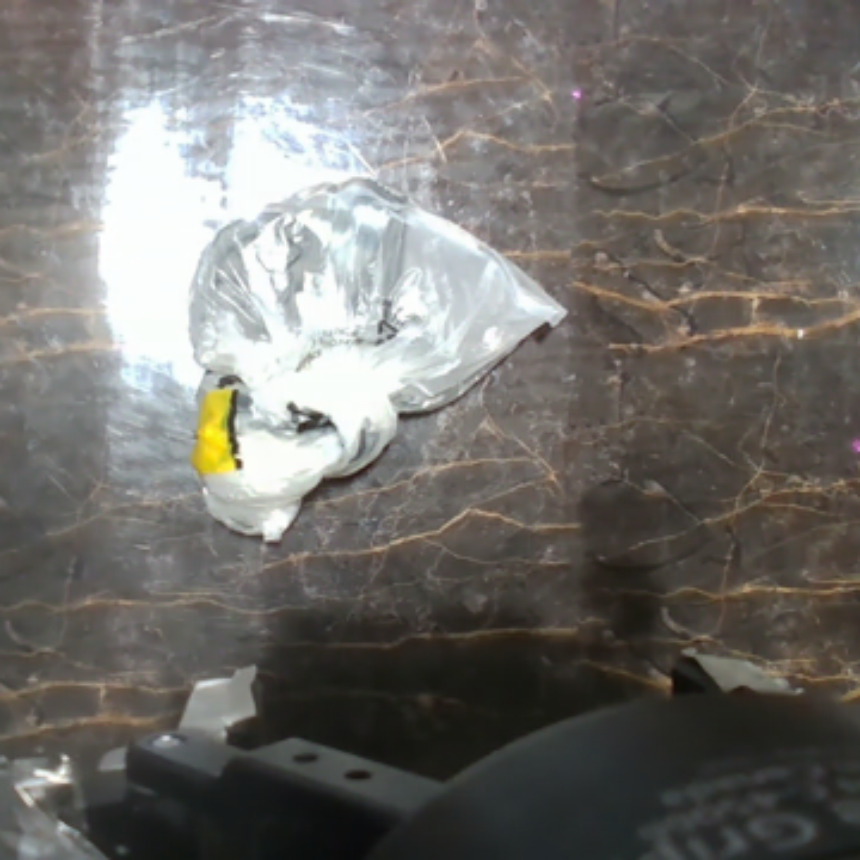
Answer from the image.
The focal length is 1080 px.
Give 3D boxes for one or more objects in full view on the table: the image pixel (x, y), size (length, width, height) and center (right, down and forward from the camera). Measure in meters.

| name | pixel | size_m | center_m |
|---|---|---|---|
| clear plastic bag | [333, 314] | [0.139, 0.096, 0.061] | [-0.038, -0.037, 0.390] |

